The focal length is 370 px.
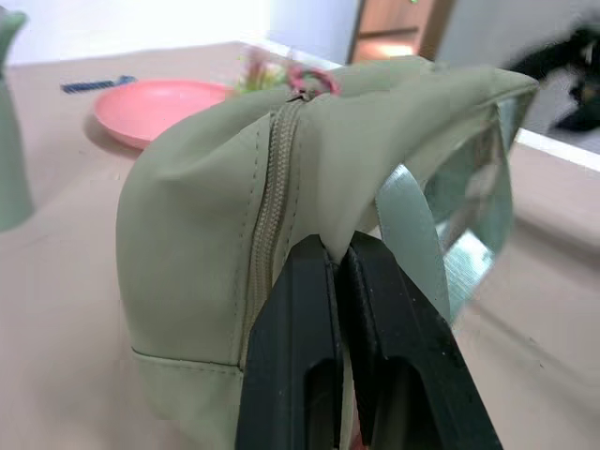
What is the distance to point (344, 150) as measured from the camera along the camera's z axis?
0.097 meters

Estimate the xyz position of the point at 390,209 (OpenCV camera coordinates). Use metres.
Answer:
(0.025, -0.004, 0.106)

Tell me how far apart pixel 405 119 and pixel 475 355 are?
0.207 m

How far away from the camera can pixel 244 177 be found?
0.106m

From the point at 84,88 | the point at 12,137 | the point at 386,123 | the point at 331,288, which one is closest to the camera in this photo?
the point at 331,288

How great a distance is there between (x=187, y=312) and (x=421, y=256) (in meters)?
0.078

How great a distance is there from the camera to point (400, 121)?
0.324 feet

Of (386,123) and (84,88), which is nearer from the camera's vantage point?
(386,123)

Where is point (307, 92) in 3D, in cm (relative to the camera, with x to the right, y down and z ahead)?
(0.2, -4.3, 12.2)

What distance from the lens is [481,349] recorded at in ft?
0.826

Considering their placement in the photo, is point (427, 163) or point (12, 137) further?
point (12, 137)

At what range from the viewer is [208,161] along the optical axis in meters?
0.109

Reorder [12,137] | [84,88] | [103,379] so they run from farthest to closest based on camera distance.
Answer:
[84,88] → [12,137] → [103,379]

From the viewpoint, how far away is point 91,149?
0.390m

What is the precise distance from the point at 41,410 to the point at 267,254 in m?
0.156

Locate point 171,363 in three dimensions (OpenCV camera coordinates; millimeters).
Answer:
(-47, 50, 133)

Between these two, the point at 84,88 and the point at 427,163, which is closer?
the point at 427,163

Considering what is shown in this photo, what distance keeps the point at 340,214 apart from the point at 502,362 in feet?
0.720

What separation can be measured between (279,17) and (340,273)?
39.52 inches

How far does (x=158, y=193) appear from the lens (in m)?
0.116

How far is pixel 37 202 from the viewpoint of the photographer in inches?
12.06

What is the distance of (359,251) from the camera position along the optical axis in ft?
0.265

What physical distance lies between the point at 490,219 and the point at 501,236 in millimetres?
11
